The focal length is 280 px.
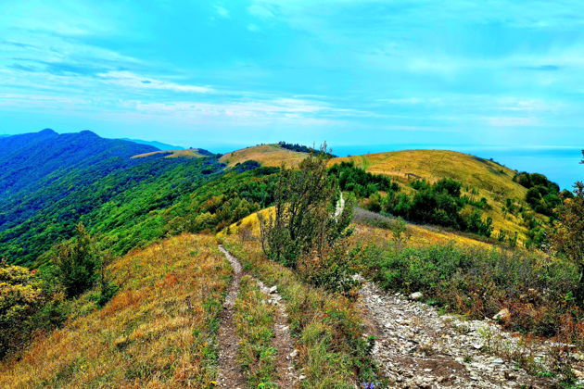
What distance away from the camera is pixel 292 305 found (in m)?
9.06

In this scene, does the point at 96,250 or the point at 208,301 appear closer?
the point at 208,301

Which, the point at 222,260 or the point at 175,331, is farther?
the point at 222,260

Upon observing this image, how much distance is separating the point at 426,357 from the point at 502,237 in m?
39.6

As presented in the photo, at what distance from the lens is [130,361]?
6805 millimetres

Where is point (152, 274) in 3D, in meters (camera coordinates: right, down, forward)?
(-8.41, 4.83, 17.09)

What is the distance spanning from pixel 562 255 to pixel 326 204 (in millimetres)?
9347

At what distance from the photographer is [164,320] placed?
29.0 feet

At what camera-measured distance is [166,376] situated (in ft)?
20.1

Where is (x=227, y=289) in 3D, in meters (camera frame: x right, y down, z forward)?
(-2.73, 4.02, 12.01)

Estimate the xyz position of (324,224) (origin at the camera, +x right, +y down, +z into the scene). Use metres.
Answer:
(1.56, 1.43, 13.47)

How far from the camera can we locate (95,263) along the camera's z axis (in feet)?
62.6

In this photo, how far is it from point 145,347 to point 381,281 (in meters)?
10.8

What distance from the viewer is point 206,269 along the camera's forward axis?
15016 millimetres

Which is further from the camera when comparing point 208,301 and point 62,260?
point 62,260

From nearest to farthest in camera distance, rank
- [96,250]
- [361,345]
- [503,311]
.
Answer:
1. [361,345]
2. [503,311]
3. [96,250]

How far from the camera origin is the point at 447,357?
285 inches

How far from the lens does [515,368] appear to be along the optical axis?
6.29 metres

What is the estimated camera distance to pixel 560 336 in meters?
7.19

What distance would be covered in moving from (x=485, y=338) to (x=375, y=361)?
340 cm

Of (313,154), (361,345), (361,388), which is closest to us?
(361,388)

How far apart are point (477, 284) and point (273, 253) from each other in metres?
9.39

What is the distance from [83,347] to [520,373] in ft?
38.4
